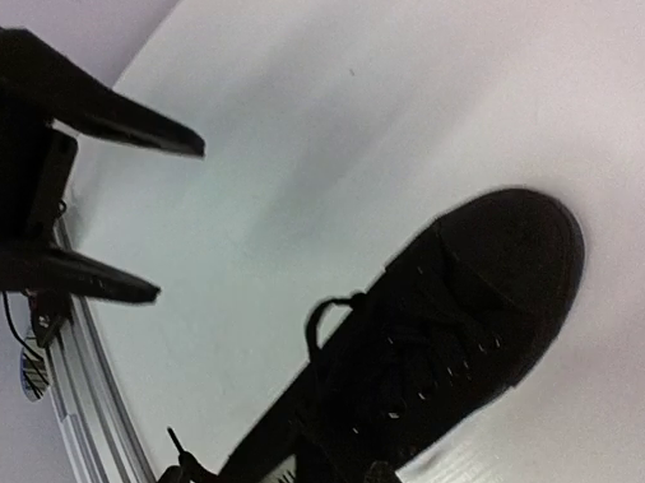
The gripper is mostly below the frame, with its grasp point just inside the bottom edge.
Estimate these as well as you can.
Input: Which way should I jog the tool to line it up with the shoe at (468, 307), left or right? Tell me briefly.
Output: The shoe at (468, 307)? right.
Input: Determine if the end effector, advanced 20 cm along its pointing direction, would still be short of the shoe at (468, 307). Answer yes or no.
Output: No.
